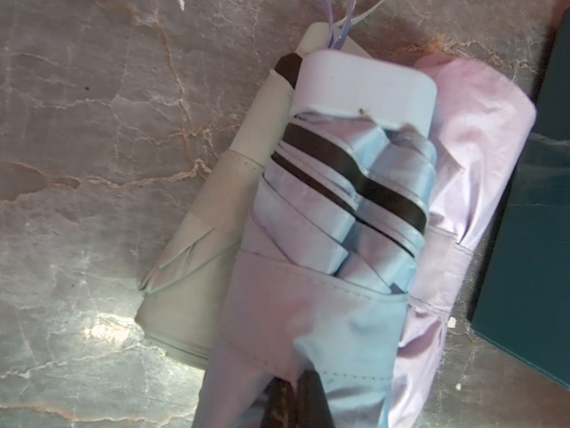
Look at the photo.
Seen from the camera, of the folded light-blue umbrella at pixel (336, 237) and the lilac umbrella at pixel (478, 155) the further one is the lilac umbrella.
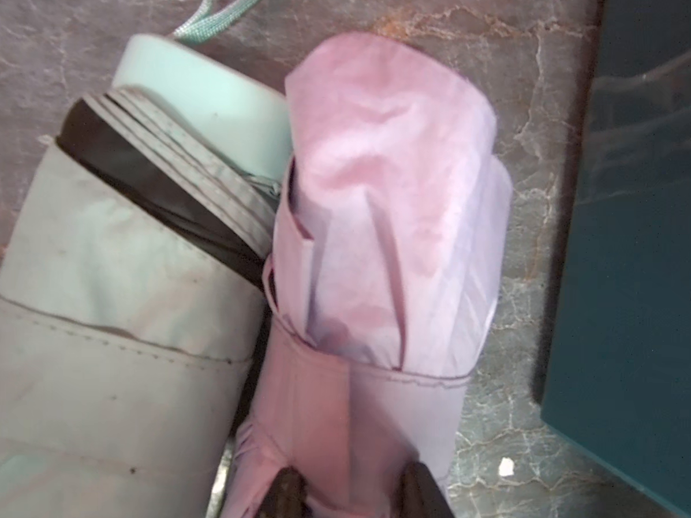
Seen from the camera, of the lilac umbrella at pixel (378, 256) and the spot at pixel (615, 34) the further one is the spot at pixel (615, 34).
